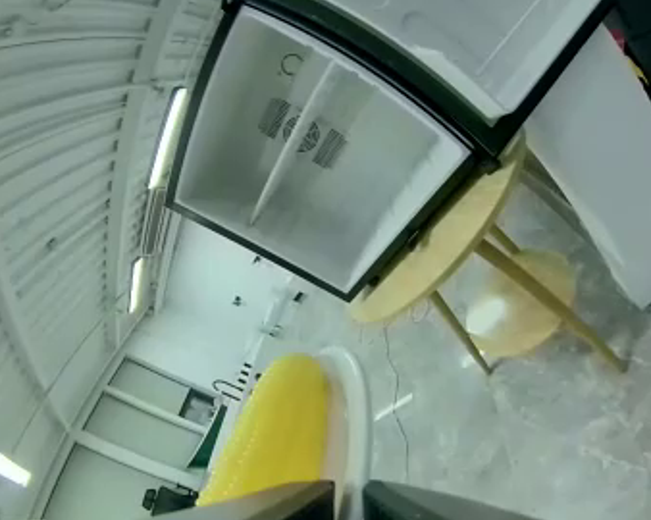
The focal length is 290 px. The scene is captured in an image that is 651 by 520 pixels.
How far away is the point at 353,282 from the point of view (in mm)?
655

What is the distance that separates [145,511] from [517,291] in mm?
5710

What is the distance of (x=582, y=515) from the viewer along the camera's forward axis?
1.300ft

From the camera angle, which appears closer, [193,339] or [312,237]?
[312,237]

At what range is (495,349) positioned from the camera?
744 millimetres

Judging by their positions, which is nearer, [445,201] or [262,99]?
[445,201]

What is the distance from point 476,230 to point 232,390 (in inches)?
112.60

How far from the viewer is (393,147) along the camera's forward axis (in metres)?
0.682

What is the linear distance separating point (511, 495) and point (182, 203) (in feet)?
4.005

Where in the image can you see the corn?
(262, 422)

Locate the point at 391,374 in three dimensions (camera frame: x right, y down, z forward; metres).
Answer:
(0.397, 0.670, 1.601)

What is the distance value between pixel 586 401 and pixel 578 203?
0.581 m

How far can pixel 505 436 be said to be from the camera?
0.769m

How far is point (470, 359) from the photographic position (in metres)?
1.140

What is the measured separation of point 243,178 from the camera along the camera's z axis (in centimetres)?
77.7

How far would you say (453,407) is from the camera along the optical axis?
105.6cm

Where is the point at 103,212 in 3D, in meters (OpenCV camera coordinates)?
(-2.729, -0.726, 3.290)

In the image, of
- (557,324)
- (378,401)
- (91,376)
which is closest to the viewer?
(557,324)
